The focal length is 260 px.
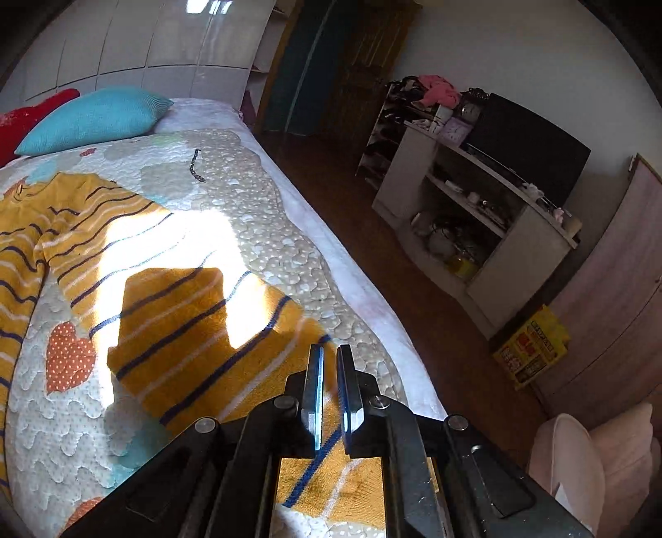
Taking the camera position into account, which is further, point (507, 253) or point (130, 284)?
point (507, 253)

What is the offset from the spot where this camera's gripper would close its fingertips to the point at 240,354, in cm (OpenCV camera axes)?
(-5.9, 0.9, 3.0)

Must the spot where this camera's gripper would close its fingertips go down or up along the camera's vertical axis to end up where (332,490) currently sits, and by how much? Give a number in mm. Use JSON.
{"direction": "down", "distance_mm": 82}

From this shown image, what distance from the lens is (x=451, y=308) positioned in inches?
48.04

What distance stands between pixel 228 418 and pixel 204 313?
79 millimetres

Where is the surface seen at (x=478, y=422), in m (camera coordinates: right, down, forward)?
(0.598, 0.542, 0.763)

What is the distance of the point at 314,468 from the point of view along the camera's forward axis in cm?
11.9

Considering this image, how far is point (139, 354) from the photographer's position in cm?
12.8

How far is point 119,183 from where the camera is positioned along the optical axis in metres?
0.260

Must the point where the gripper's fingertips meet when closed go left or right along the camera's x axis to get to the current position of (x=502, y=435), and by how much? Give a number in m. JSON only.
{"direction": "right", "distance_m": 0.728}

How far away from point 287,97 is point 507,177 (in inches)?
101.42

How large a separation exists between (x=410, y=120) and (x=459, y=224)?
958 millimetres

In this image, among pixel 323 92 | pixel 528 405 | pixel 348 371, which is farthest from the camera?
pixel 323 92

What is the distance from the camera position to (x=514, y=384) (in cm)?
91.3

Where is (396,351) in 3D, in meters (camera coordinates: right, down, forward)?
(0.064, 0.060, 0.222)

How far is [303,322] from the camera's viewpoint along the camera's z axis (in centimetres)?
19.4

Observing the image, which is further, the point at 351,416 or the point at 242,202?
the point at 242,202

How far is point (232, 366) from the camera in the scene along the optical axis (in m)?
0.150

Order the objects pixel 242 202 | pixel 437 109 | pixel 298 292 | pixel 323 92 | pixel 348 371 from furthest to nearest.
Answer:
pixel 323 92 > pixel 437 109 > pixel 242 202 > pixel 298 292 > pixel 348 371

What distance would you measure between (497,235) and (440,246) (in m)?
0.352

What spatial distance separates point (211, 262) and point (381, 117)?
2.179m

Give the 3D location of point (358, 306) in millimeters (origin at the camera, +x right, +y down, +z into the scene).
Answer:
(30, 20, 241)

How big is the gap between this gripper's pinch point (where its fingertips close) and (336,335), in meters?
0.077

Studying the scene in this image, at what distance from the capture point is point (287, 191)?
34.2 cm

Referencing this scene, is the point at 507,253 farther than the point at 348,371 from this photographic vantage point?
Yes

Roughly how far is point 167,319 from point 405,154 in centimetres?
161.8

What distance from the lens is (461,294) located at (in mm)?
1235
